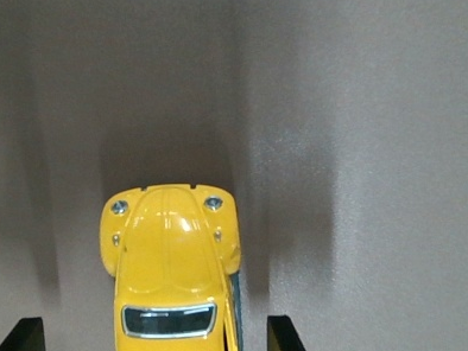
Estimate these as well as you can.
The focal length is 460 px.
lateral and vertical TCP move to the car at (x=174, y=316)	right: 0.7cm, up: 2.1cm
